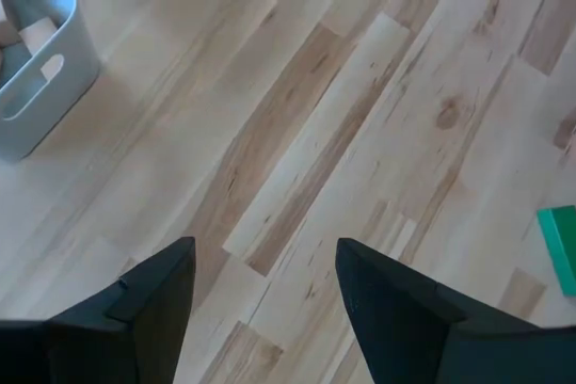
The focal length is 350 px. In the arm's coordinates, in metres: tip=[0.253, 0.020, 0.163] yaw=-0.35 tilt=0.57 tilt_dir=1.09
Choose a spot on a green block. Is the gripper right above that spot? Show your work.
Green block: at (559, 219)
Spot straight below the gripper: (235, 265)
Offset right in the picture ≈ 0.285 m
Offset up in the picture ≈ 0.038 m
Picture right, in the arm's axes = (cos(yaw), sin(yaw)) = (cos(-0.35), sin(-0.35)) = (0.939, -0.343)
Picture up, in the arm's axes = (-sin(yaw), cos(yaw)) = (0.343, 0.939)
Move = offset right * picture right + offset up * picture up = 0.285 * (0.939, -0.343) + 0.038 * (0.343, 0.939) = (0.281, -0.062) m
Target = tip + move = (0.253, 0.020) + (0.281, -0.062) = (0.534, -0.042) m
Distance to move = sqrt(0.281^2 + (-0.062)^2) = 0.288 m
Lined up (within 0.02 m)? 0.288 >= 0.02, so no
